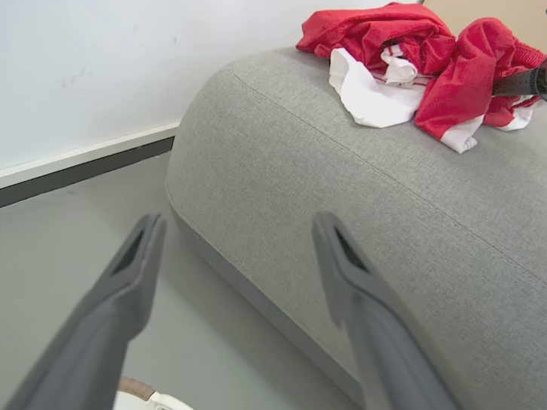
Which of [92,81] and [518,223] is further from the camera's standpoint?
[92,81]

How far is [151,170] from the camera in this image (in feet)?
2.471

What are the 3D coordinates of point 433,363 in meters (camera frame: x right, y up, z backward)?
(0.027, -0.027, -0.065)

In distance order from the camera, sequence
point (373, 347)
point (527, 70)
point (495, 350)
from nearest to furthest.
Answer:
1. point (373, 347)
2. point (495, 350)
3. point (527, 70)

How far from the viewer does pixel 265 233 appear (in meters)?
0.444

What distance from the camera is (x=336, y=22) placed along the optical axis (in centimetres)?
44.0

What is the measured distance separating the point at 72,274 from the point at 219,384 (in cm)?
26.6

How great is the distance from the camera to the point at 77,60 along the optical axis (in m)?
0.508

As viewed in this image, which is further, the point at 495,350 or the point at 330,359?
the point at 330,359

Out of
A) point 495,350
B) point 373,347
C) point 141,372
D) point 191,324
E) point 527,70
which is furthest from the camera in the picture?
point 191,324

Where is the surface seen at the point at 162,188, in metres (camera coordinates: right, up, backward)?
(-0.224, 0.033, -0.724)

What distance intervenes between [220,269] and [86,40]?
1.289 ft

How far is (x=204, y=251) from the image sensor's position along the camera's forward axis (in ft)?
1.783

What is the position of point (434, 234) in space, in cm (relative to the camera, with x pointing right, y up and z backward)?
(14.9, -2.7, -36.2)

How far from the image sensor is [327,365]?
1.590 ft

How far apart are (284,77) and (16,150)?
16.47 inches

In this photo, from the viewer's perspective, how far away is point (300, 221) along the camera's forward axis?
1.353 feet

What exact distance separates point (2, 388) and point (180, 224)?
0.985ft

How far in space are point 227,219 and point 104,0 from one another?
360 mm

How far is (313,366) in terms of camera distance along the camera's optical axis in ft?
1.844

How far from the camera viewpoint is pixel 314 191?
1.309 feet

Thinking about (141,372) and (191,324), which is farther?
(191,324)

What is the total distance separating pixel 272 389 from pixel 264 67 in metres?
0.431
